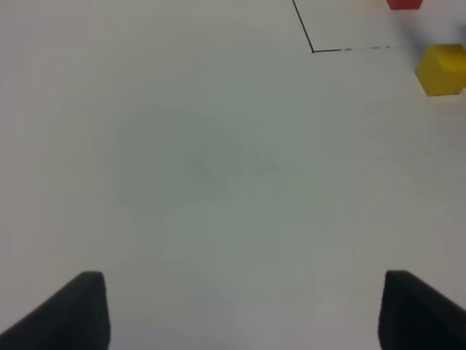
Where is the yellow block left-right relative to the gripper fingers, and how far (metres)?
right: 0.212
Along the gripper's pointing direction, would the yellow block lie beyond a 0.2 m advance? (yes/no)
yes
